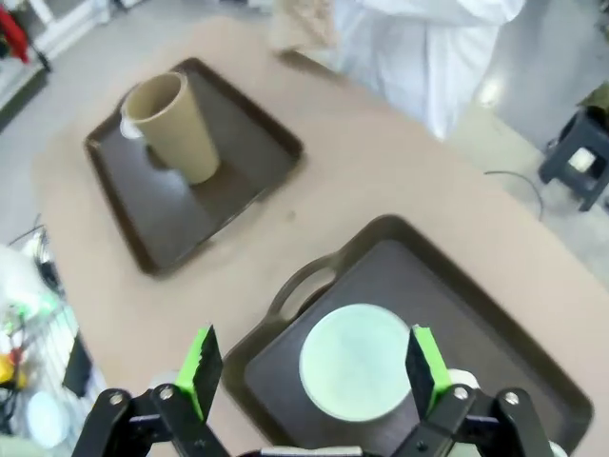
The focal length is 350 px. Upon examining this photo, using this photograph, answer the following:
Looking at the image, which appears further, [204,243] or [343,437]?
[204,243]

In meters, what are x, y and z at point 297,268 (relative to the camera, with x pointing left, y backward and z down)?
(0.014, -0.431, 0.041)

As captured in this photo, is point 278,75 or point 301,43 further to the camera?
point 278,75

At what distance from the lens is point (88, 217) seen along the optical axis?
520 millimetres

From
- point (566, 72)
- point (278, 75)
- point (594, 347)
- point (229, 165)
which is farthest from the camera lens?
point (566, 72)

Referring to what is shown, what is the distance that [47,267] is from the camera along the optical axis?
0.62m

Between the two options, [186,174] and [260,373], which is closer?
[260,373]

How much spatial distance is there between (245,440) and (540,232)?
0.47 meters

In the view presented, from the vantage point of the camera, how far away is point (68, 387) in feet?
1.75

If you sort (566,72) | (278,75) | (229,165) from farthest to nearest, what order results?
(566,72) → (278,75) → (229,165)

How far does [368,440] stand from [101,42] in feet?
12.09

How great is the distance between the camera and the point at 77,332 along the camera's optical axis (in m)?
0.58

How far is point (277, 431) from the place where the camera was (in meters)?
0.34

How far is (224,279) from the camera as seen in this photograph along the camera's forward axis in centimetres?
44.0

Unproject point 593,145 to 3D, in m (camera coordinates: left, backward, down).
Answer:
(-1.210, -1.072, -0.388)

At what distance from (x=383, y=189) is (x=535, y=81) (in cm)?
159.6

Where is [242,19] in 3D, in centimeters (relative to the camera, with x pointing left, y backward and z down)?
(49.6, -220.0, -162.1)

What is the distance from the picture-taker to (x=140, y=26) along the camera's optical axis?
2492 millimetres

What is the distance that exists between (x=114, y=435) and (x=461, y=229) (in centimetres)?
43.3

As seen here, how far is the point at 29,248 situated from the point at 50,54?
361.1 centimetres

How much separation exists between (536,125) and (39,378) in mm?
2242

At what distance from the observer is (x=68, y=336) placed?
591 mm

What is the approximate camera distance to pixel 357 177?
18.56 inches
